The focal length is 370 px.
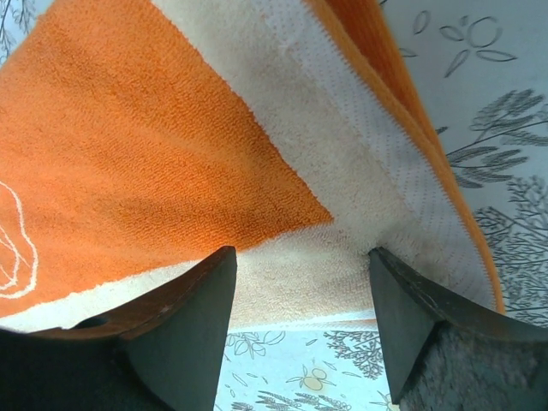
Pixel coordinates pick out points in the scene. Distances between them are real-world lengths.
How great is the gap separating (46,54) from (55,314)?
0.667 feet

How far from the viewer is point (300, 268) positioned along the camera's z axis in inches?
6.35

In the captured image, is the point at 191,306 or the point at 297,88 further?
the point at 297,88

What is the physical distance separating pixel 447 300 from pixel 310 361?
0.132 meters

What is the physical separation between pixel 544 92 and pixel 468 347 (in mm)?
85

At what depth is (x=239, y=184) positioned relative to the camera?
156mm

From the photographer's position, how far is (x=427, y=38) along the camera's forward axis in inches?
4.28

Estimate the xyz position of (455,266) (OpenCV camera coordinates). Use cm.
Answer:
(6.7, 2.3, 13.1)

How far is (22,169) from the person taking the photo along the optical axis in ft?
0.717

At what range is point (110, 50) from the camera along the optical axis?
0.153 m

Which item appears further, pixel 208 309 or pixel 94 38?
pixel 94 38

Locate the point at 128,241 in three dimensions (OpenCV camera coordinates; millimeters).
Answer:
(-78, 19, 206)

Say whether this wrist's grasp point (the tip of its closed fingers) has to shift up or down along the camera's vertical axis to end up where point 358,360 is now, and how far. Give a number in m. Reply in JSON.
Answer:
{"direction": "down", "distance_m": 0.060}

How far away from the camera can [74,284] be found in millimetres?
258

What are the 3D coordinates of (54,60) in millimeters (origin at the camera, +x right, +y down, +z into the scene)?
(-95, -63, 169)

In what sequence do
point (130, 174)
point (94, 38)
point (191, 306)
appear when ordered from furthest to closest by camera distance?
1. point (130, 174)
2. point (94, 38)
3. point (191, 306)

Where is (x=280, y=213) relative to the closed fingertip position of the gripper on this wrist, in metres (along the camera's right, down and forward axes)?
(-0.009, -0.016, 0.004)

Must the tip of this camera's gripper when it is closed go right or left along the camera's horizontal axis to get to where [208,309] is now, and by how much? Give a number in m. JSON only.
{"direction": "left", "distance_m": 0.030}

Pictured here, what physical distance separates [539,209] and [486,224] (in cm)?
1.7

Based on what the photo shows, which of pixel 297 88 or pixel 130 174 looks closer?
pixel 297 88

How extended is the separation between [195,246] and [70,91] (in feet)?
0.293

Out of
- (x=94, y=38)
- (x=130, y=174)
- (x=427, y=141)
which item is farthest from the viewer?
(x=130, y=174)

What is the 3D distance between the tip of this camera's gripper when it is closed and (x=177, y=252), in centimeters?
7.4

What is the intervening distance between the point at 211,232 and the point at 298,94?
0.261 feet

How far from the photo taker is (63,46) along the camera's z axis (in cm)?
16.3

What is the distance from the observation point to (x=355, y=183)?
0.132m

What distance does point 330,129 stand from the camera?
0.127 m
